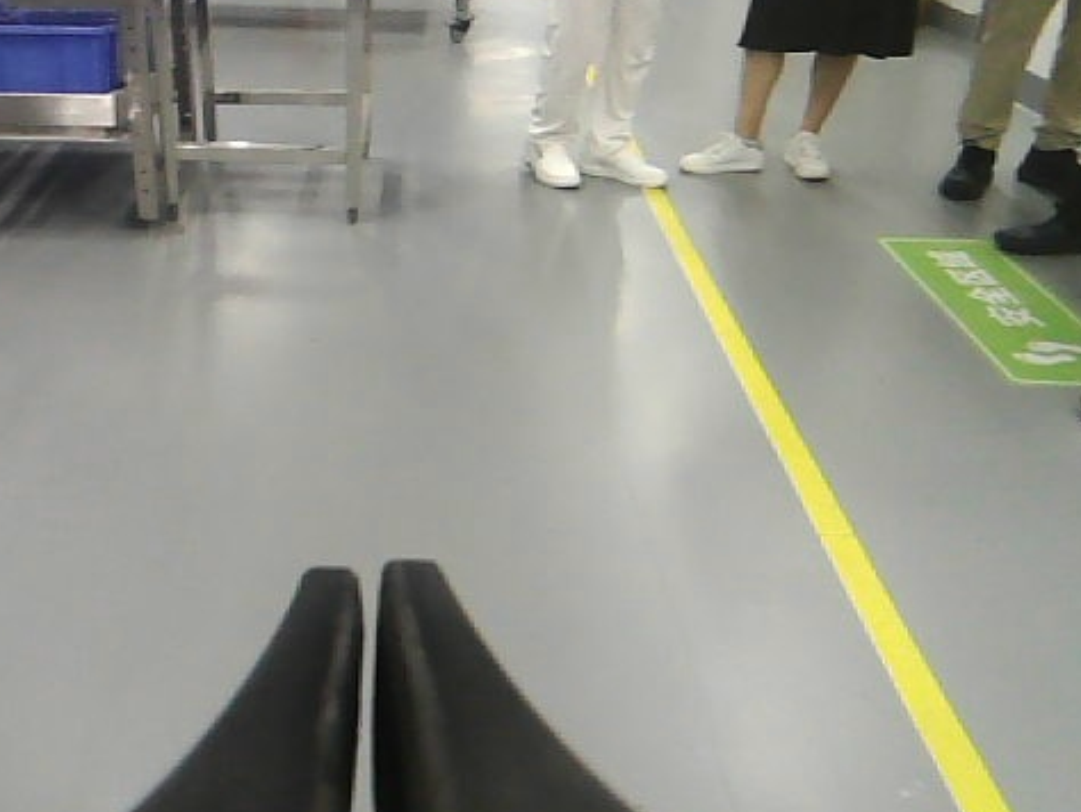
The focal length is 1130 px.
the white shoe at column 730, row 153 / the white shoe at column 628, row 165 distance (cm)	36.2
